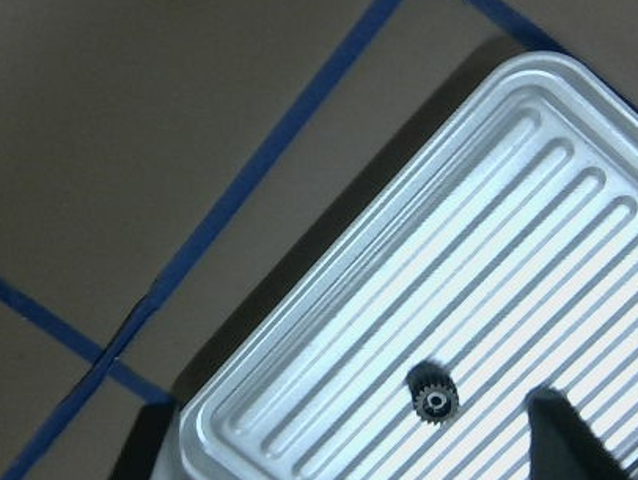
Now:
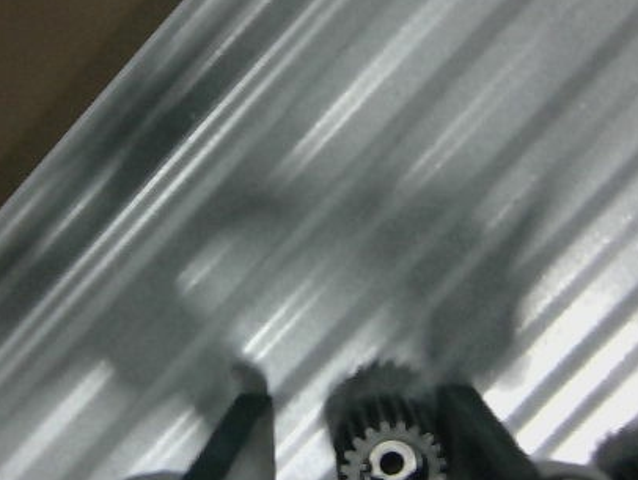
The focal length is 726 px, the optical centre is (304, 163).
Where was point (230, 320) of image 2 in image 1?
[364, 342]
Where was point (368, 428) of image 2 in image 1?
[425, 386]
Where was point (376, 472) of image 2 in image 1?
[430, 405]
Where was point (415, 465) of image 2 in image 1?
[445, 401]
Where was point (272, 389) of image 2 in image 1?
[382, 370]
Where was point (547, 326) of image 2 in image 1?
[501, 344]
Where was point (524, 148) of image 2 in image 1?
[490, 271]
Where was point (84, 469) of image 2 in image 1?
[302, 403]
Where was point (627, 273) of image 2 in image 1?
[537, 322]
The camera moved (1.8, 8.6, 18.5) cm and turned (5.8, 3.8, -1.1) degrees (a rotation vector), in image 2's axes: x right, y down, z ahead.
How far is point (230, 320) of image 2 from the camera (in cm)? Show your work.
Match in image 1: (364, 342)
Lens distortion: small
Corrected for the turn = (364, 342) rotated by (-5.8, -3.8, 1.1) degrees = (313, 422)
Parallax in y = 422 − 320 = 102 px
Pixels from centre = 422 − 163 = 259 px
Depth = (focal length × move down − pixels from centre × move ahead) ÷ parallax = (726 × 8.6 − 259 × 18.5) ÷ 102 = (6243.6 − 4791.5) ÷ 102 = 1452.1 ÷ 102 = 14.2 cm
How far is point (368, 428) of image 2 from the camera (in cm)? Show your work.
Match in image 1: (425, 386)
Lens distortion: small
Corrected for the turn = (425, 386) rotated by (-5.8, -3.8, 1.1) degrees = (374, 469)
Parallax in y = 469 − 428 = 41 px
Pixels from centre = 469 − 163 = 306 px
Depth = (focal length × move down − pixels from centre × move ahead) ÷ parallax = (726 × 8.6 − 306 × 18.5) ÷ 41 = (6243.6 − 5661) ÷ 41 = 582.6 ÷ 41 = 14.2 cm
